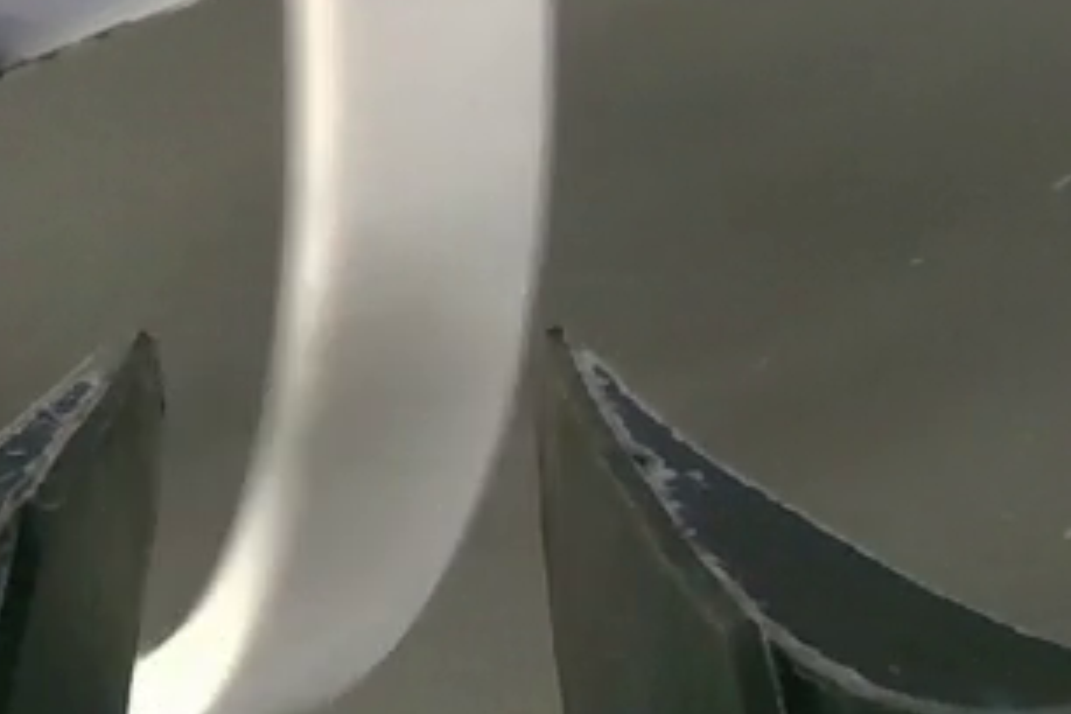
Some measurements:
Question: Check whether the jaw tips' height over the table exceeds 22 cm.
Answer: yes

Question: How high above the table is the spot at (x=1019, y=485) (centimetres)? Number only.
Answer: 0.0

